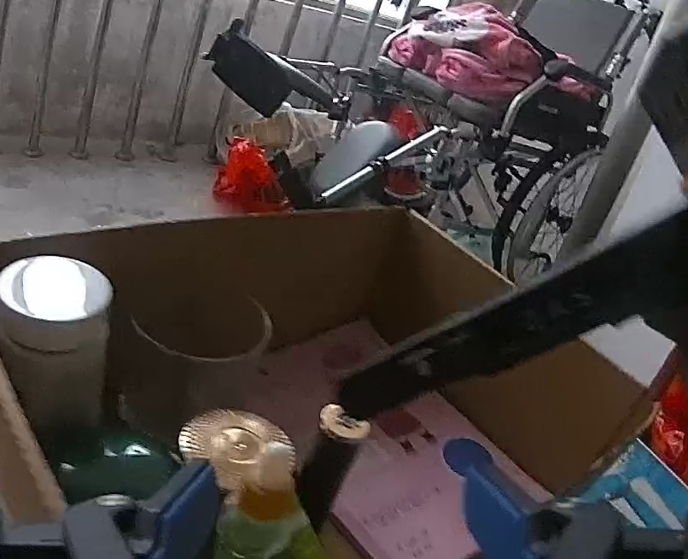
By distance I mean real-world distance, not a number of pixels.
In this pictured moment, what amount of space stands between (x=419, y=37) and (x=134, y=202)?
0.874m

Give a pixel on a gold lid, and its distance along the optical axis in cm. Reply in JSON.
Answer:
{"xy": [236, 445], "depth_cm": 30.0}

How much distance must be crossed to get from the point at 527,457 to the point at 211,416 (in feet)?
0.687

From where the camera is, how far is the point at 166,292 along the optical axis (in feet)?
1.146

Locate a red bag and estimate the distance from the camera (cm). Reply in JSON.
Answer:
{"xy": [247, 164], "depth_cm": 165.9}

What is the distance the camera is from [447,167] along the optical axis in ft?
4.646

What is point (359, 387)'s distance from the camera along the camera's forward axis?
22.0 cm

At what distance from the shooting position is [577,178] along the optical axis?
5.594ft

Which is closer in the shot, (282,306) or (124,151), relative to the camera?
(282,306)

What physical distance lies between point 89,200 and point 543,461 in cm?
152.7

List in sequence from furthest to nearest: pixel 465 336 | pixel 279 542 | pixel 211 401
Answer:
pixel 211 401 → pixel 279 542 → pixel 465 336

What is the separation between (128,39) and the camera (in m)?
1.749

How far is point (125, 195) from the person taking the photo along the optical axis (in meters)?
1.716

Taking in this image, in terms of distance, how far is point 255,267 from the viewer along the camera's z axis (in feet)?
1.281

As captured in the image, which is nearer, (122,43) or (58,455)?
(58,455)

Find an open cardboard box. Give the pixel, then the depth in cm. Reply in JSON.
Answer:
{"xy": [201, 236], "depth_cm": 35.2}

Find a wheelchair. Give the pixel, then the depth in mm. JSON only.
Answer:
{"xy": [513, 108], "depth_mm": 1394}

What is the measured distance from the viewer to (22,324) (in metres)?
0.242

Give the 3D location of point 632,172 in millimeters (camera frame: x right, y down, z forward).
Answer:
(675, -260, 1380)

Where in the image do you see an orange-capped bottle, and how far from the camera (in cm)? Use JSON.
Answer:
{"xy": [260, 509], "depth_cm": 24.2}

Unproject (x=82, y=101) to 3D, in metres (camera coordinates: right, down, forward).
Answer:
(-0.796, -0.557, 1.787)

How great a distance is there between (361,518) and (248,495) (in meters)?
0.111
